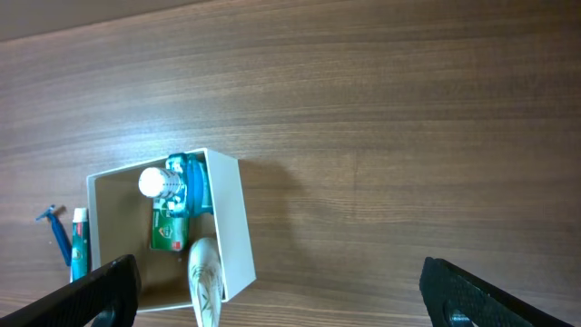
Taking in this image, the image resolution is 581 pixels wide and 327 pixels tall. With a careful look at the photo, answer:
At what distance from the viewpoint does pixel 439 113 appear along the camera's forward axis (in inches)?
16.16

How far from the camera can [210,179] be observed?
357 millimetres

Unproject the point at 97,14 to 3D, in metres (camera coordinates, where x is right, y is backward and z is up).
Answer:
(-0.360, -0.551, 0.281)

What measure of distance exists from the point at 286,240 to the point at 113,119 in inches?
15.03

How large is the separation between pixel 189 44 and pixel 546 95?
0.545 metres

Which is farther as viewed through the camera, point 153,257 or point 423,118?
point 153,257

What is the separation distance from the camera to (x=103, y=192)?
0.419 metres

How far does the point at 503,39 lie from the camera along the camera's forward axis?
40.5 centimetres

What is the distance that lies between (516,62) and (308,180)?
32.9 cm

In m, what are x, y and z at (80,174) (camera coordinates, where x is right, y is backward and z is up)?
(-0.378, -0.532, -0.022)

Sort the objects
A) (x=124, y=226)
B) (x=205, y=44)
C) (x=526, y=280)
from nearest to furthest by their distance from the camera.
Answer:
1. (x=526, y=280)
2. (x=124, y=226)
3. (x=205, y=44)

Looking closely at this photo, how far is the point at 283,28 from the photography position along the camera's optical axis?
48.0 centimetres

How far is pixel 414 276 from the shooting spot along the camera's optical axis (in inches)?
15.35

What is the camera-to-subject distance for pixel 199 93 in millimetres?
500

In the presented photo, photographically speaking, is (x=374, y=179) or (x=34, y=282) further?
(x=34, y=282)

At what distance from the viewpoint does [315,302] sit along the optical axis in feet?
1.357

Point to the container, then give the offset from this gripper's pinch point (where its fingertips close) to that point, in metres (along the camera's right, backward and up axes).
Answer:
[234,227], offset (-0.071, -0.303, -0.053)

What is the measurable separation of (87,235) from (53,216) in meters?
0.090
